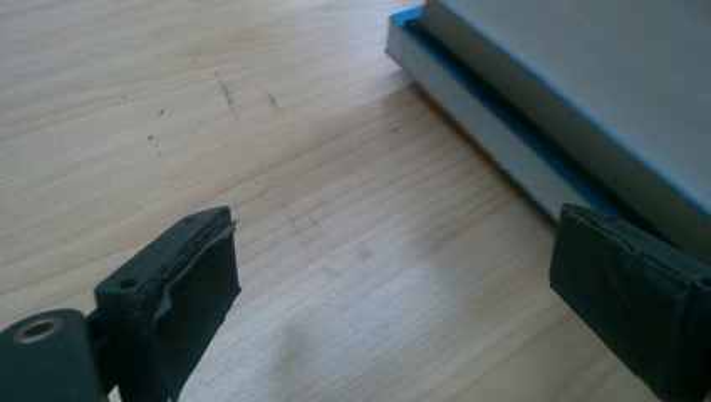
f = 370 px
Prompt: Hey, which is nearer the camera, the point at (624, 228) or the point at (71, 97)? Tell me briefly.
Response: The point at (624, 228).

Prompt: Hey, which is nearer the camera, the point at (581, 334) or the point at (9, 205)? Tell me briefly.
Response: The point at (581, 334).

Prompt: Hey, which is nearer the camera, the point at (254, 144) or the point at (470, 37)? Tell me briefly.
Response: The point at (470, 37).

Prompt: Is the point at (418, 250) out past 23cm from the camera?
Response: nope

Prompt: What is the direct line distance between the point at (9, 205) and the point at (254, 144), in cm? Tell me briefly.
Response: Roughly 11.4cm.

